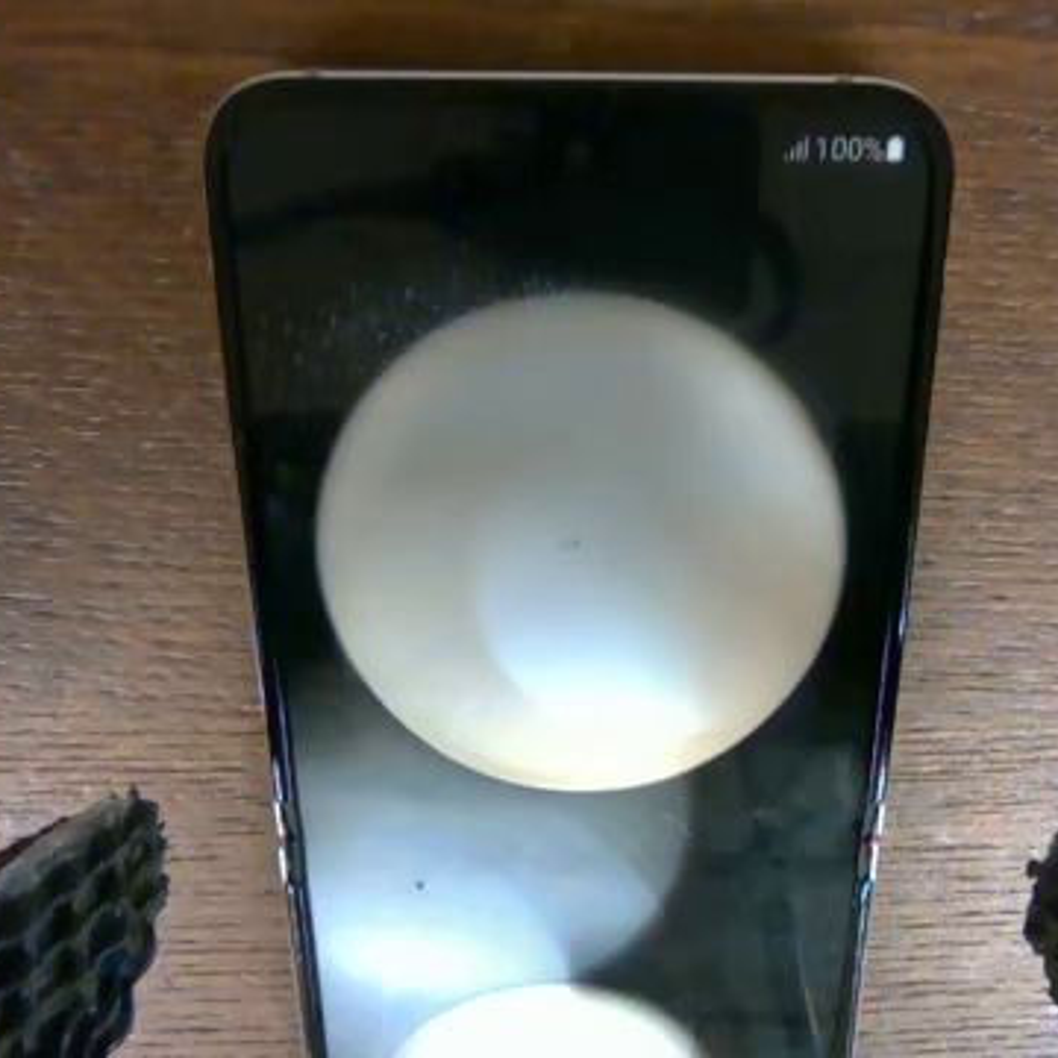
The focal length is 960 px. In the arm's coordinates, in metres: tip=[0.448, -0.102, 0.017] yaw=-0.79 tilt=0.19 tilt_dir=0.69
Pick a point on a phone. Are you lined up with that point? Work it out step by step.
Phone: at (580, 280)
Spot straight below the gripper: (608, 788)
Offset right in the image ≈ -0.002 m
Offset up in the image ≈ 0.057 m
Image right, in the arm's axes = (cos(yaw), sin(yaw)) = (cos(-0.79), sin(-0.79)) = (0.704, -0.710)
Image up, in the arm's axes = (-sin(yaw), cos(yaw)) = (0.710, 0.704)
Move = offset right × image right + offset up × image up = -0.002 × (0.704, -0.710) + 0.057 × (0.710, 0.704) = (0.039, 0.042) m
Goal = tip + move = (0.448, -0.102) + (0.039, 0.042) = (0.487, -0.060) m
Length of the move = √(0.039² + 0.042²) = 0.057 m
Lined up (within 0.02 m)? 0.057 ≥ 0.02, so no
